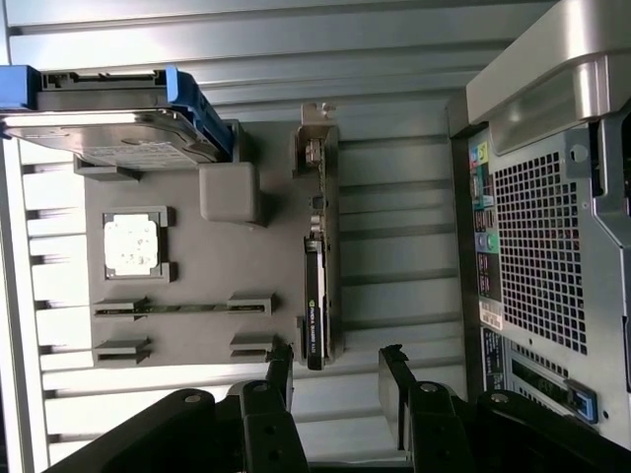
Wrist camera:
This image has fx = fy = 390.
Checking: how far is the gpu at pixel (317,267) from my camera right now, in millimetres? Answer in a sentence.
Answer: The distance between the lens and the gpu at pixel (317,267) is 260 mm.
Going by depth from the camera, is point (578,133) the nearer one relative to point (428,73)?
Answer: Yes.
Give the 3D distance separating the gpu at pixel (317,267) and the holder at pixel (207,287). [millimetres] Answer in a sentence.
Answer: The segment joining the gpu at pixel (317,267) and the holder at pixel (207,287) has a length of 124 mm.
